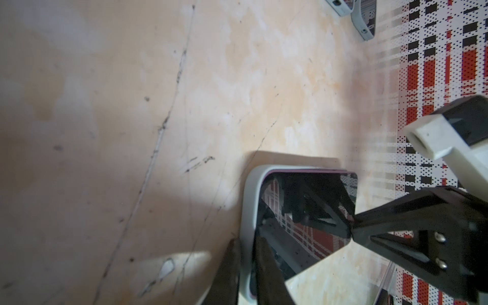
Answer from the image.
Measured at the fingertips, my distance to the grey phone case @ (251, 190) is 1.2 inches.
